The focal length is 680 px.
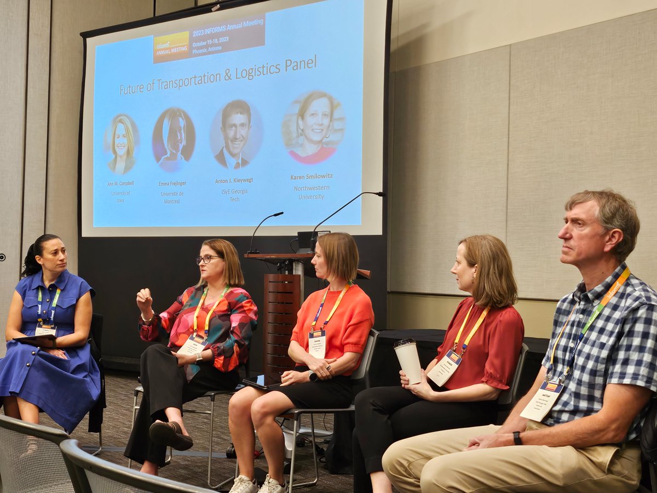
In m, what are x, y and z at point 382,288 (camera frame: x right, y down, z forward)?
(0.40, 0.31, 5.00)

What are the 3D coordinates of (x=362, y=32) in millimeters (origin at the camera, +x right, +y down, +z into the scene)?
(255, -1592, 5031)

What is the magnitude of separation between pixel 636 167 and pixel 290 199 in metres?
2.52

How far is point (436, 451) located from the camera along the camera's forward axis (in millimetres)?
2090

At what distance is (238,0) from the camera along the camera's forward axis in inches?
226

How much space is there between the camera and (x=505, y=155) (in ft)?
15.5

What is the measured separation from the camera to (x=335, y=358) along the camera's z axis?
9.66 feet

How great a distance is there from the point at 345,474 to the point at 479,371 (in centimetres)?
129

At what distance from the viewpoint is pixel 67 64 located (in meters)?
6.86

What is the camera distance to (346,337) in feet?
9.62

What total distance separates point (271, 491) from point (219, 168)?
140 inches

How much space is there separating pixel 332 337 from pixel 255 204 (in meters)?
2.77

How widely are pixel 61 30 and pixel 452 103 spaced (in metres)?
4.17

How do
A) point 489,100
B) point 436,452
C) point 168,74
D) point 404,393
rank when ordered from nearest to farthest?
point 436,452
point 404,393
point 489,100
point 168,74

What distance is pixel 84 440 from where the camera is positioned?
4008mm

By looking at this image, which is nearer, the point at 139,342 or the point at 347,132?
the point at 347,132

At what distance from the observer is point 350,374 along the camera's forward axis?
2.96m

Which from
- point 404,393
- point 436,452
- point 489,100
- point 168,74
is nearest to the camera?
point 436,452

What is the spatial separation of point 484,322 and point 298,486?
4.18ft

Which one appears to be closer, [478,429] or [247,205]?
[478,429]

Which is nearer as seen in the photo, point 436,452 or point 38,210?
point 436,452

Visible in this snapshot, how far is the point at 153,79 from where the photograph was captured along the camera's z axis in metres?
6.22

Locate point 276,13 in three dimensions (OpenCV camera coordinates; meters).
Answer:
(-0.43, -1.92, 5.56)
